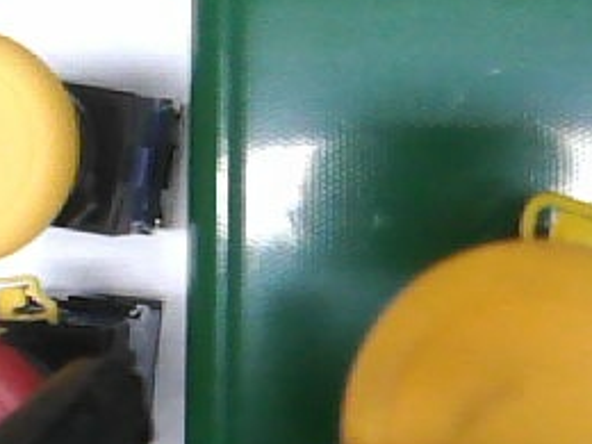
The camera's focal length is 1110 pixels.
**Question:** In terms of depth, which comes first from the camera: point <124, 324> or point <568, 395>?
**Answer:** That would be point <568, 395>.

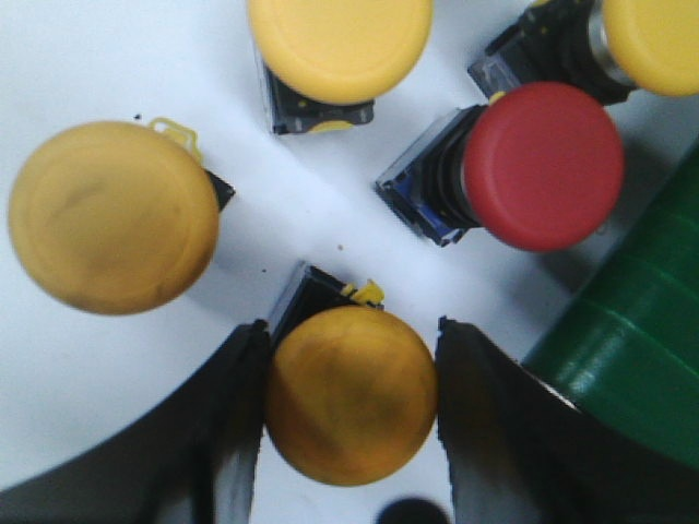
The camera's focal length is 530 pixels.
**Question:** In terms of depth, which comes first from the camera: point <312, 108> or the orange-yellow button seen at <350, 394>?
**Answer:** That would be the orange-yellow button seen at <350, 394>.

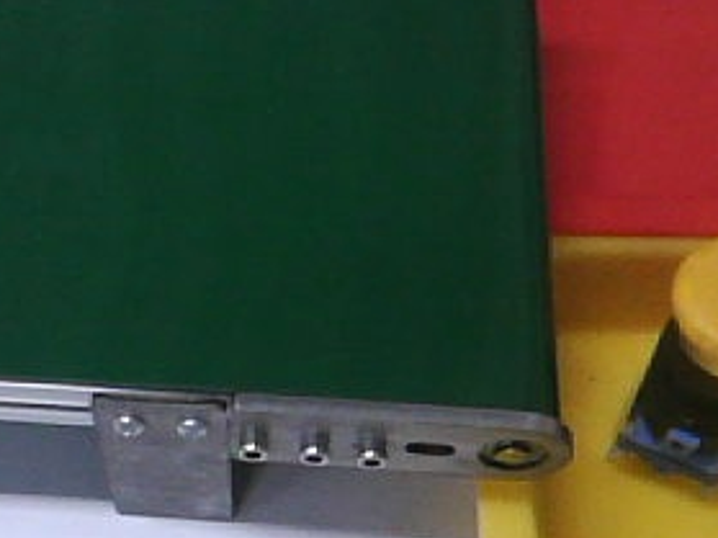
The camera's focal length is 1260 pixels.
**Question:** In terms of depth, which comes first from the camera: point <680, 526> or point <75, 353>?
**Answer:** That would be point <75, 353>.

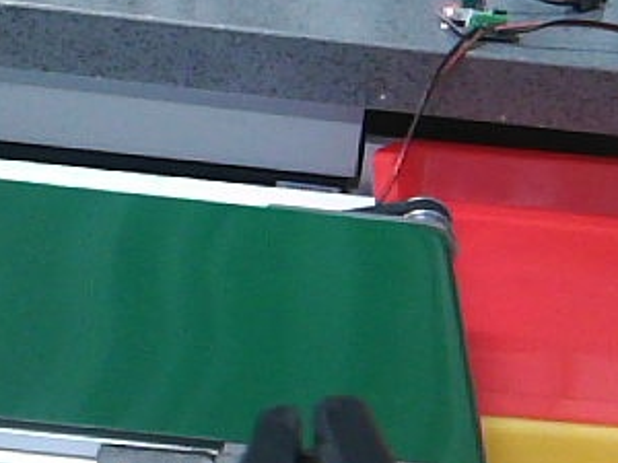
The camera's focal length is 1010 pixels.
**Question:** In terms of depth, which comes first from the camera: point <157, 400> or point <75, 227>?
**Answer:** That would be point <157, 400>.

